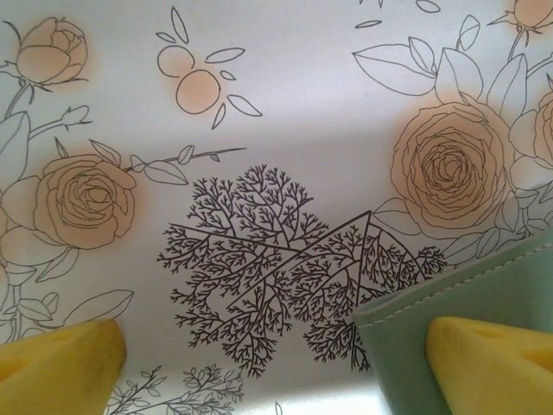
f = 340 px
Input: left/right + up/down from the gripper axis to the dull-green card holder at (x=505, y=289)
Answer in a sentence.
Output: Relative to where the gripper currently aims, the dull-green card holder at (x=505, y=289) lies 6 cm right and 1 cm up.
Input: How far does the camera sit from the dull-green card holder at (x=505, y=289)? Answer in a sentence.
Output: The dull-green card holder at (x=505, y=289) has a depth from the camera of 9 cm.
